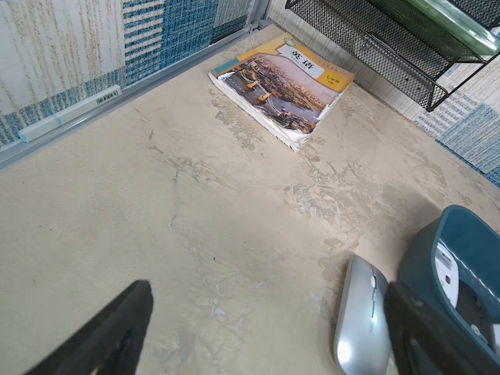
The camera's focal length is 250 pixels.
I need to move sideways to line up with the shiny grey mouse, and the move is eighty-one millimetres right.
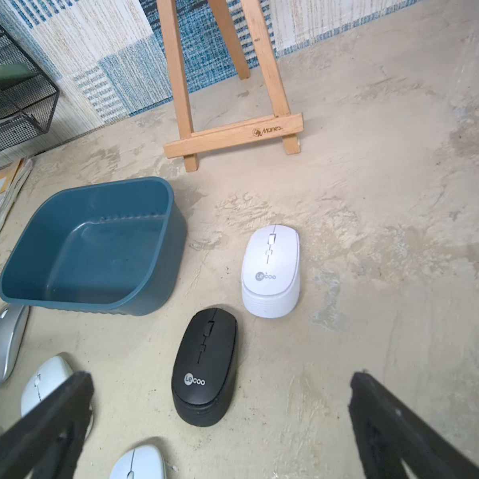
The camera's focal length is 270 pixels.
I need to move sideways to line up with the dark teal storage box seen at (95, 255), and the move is one hundred ninety-three millimetres left.
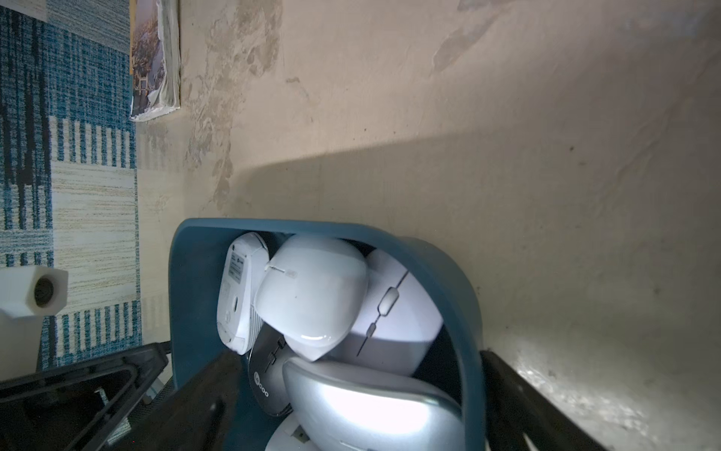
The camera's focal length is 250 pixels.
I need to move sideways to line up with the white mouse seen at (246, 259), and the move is eighty-eight millimetres left.
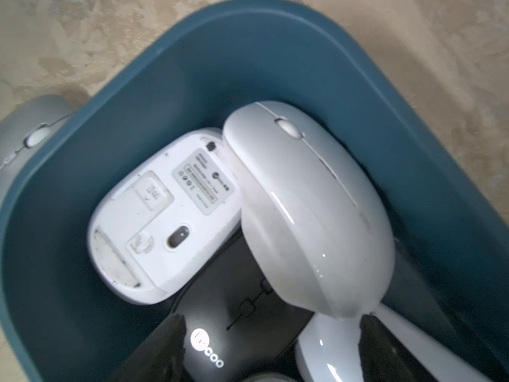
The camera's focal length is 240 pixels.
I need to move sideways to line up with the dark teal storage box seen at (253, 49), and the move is nine millimetres left.
